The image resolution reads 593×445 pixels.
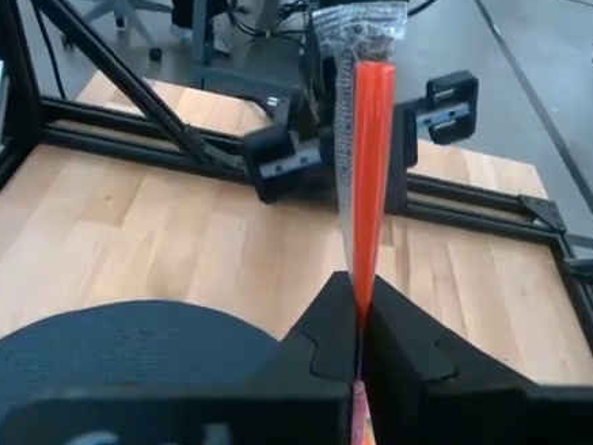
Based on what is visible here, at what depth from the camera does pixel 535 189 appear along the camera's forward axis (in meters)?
0.614

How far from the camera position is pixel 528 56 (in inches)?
92.12

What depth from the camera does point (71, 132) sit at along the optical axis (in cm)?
50.2

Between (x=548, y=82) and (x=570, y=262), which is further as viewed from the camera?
(x=548, y=82)

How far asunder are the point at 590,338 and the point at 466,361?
0.534m

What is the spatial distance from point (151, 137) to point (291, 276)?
0.240m

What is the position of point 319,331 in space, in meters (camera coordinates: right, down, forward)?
(0.004, 0.018, 0.071)

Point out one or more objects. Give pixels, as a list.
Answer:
- red handle (364, 171)

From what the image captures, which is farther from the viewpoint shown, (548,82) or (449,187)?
(548,82)

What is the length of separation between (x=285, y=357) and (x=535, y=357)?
48.5 cm

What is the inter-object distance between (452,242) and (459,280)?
0.179 feet

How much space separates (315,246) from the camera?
488mm

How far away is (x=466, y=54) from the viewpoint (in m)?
2.188

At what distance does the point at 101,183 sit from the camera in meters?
0.483

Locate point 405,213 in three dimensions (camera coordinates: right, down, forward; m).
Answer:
(0.134, -0.011, 0.538)

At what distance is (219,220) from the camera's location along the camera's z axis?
0.484m

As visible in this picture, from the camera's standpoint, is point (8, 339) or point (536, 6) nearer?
point (8, 339)

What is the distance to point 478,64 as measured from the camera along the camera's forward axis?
2160mm
